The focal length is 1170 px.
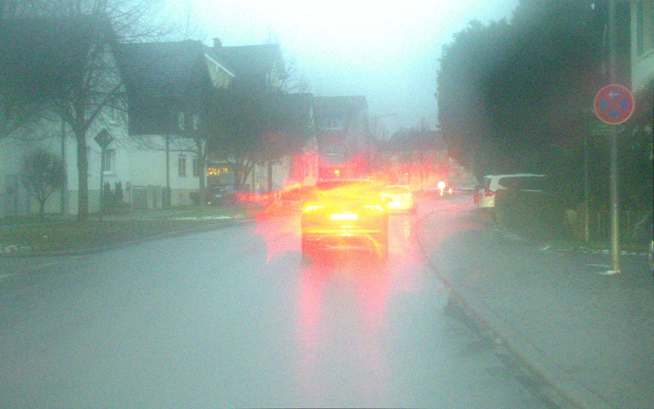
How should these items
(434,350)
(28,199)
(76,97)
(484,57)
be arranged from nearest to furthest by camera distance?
1. (434,350)
2. (76,97)
3. (484,57)
4. (28,199)

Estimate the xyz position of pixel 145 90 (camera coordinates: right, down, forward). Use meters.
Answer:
(-6.03, -3.68, 39.35)

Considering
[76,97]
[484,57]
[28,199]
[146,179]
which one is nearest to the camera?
[76,97]

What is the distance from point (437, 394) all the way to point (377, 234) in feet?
47.2

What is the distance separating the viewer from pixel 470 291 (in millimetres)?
16228

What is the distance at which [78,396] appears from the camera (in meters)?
8.37

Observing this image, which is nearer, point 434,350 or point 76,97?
point 434,350

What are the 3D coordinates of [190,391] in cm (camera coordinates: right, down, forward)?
(-101, 143, 879)

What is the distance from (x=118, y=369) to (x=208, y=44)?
31373 millimetres

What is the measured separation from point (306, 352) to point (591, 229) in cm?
1638

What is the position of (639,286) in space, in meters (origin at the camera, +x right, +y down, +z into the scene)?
(4.30, 1.17, 15.97)

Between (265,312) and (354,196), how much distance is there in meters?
9.24

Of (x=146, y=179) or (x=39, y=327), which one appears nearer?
(x=39, y=327)

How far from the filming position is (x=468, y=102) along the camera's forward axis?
1615 inches

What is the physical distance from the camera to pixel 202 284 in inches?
696

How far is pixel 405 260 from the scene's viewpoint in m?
22.8

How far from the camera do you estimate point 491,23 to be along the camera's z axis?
42.1 meters

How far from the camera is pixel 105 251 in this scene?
90.0ft

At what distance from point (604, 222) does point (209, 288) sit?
1226 cm

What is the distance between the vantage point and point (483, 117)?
40.8 meters

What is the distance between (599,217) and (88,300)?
1403 cm

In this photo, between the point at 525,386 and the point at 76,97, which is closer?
the point at 525,386

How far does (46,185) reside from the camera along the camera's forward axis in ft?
160
